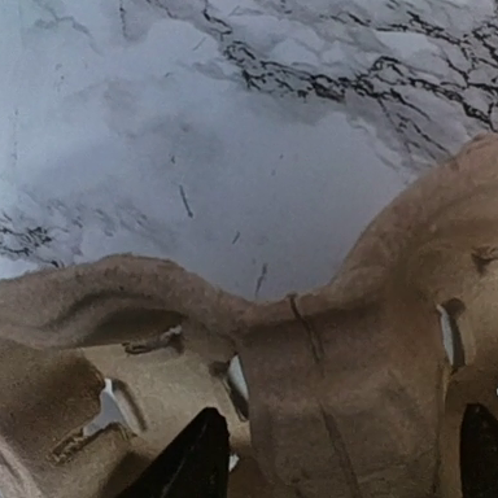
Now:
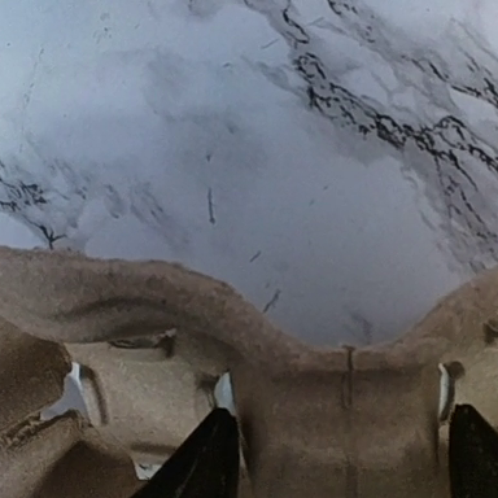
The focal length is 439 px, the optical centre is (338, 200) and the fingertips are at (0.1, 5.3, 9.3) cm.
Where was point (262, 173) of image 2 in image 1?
[222, 159]
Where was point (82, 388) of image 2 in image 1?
[117, 400]
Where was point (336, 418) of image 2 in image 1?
[310, 371]
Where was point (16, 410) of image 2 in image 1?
[58, 429]
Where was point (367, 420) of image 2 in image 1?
[339, 367]
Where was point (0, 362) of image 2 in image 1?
[37, 389]
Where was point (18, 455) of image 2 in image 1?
[68, 470]
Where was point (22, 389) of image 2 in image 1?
[61, 410]
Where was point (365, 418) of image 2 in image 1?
[336, 365]
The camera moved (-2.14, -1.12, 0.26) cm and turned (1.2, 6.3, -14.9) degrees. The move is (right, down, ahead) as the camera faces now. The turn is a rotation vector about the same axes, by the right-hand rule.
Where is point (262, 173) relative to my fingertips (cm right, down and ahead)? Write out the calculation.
Same point in image 1: (222, 159)
Lens distortion: small
With the camera's turn undone = (222, 159) rotated by (-1.2, -6.3, 14.9) degrees = (183, 131)
Parallax in x = 183 - 262 = -79 px
Pixels from centre = 183 - 338 = -155 px
Depth = (focal length × move right - pixels from centre × move ahead) / parallax = (439 × (-2.14) - (-155) × 0.26) / (-79) = (-939.46 - (-40.3)) / (-79) = -899.16 / (-79) = 11.4 cm
Right of the camera = (x - centre x) × depth / focal length = (262 - 338) × 11.4 / 439 = -2.0 cm
Down from the camera = (y - centre y) × depth / focal length = (173 - 200) × 11.4 / 439 = -0.7 cm
From the fingertips = (right, down, depth) - fingertips = (-2.0, -0.7, 11.4) - (0.1, 5.3, 9.3) = (-2.1, -6.0, 2.1) cm
Between the fingers? no
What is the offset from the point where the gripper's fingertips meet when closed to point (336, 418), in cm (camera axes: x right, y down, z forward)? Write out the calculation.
Same point in image 1: (310, 371)
Lens distortion: large, but it mostly cancels out here
With the camera's turn undone = (310, 371) rotated by (-1.2, -6.3, 14.9) degrees = (215, 365)
Parallax in x = 215 - 336 = -121 px
Pixels from centre = 215 - 338 = -123 px
Depth = (focal length × move right - pixels from centre × move ahead) / parallax = (439 × (-2.14) - (-123) × 0.26) / (-121) = (-939.46 - (-31.98)) / (-121) = -907.48 / (-121) = 7.5 cm
Right of the camera ≈ 0.0 cm
Down from the camera ≈ 4.1 cm
From the fingertips = (right, down, depth) - fingertips = (0.0, 4.1, 7.5) - (0.1, 5.3, 9.3) = (-0.1, -1.2, -1.8) cm
Between the fingers? no
